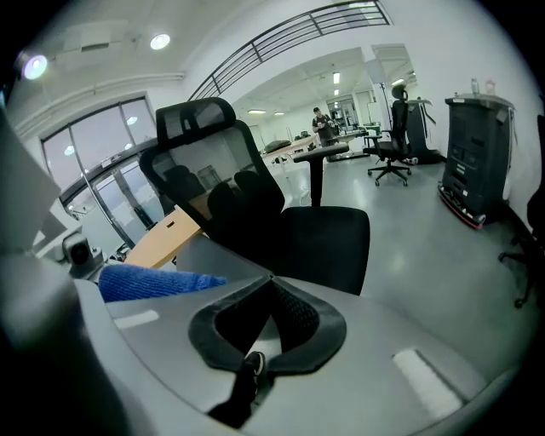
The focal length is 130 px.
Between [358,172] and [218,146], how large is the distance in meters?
2.285

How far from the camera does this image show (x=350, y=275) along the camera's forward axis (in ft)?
1.115

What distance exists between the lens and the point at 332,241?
1.504ft

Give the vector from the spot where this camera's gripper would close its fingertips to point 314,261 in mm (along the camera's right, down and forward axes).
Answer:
(157, 117, 325)

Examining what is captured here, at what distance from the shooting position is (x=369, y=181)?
5.241 ft

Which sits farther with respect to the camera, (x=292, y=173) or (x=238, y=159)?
(x=292, y=173)

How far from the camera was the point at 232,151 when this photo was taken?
54.2cm

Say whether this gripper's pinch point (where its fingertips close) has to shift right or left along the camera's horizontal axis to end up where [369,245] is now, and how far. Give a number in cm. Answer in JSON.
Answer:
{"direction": "right", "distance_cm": 36.3}

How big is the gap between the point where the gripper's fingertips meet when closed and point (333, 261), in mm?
377

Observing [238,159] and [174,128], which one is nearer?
[174,128]

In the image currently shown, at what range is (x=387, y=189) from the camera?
129.7cm

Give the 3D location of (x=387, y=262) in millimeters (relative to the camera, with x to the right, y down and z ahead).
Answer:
(837, 358, 715)

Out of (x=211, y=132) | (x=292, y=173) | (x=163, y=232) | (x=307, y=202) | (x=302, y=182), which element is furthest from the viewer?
(x=292, y=173)

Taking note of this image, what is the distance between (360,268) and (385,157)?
1721 millimetres

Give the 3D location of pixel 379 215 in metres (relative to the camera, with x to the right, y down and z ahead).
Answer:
(1.072, 0.016, 1.075)

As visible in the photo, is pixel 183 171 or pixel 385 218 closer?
pixel 183 171

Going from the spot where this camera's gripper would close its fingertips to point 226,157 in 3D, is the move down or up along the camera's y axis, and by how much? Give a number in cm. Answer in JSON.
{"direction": "up", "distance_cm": 30.1}

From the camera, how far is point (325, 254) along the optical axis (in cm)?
43.2

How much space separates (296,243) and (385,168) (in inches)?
75.67

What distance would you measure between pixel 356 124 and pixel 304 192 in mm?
6586

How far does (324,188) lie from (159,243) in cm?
205.7

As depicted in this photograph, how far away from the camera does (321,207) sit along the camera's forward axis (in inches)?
24.92

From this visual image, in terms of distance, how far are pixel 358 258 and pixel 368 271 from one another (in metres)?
0.608

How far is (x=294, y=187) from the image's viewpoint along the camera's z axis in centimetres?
242.4

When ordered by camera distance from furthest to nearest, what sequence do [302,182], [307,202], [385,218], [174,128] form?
[302,182] > [307,202] > [385,218] > [174,128]

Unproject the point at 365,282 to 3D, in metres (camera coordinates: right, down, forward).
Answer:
(0.633, 0.468, 0.701)

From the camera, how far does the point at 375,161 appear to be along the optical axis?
2052 millimetres
